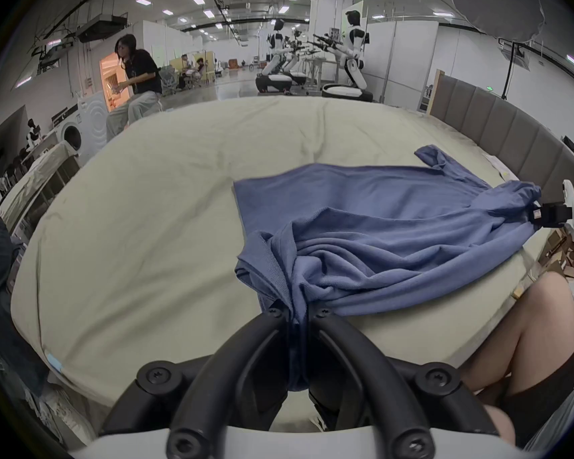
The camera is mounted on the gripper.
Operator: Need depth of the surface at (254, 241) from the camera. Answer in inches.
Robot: 6.0 inches from the camera.
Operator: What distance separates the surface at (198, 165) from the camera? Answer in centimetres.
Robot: I'd say 33.9 centimetres.
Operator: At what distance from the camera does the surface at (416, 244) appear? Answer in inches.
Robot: About 7.2 inches.
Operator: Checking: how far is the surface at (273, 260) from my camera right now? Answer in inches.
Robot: About 5.4 inches.
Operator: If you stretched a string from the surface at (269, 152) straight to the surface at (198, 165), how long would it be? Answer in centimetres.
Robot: That's roughly 14.6 centimetres.
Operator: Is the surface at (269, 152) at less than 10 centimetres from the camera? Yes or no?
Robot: no
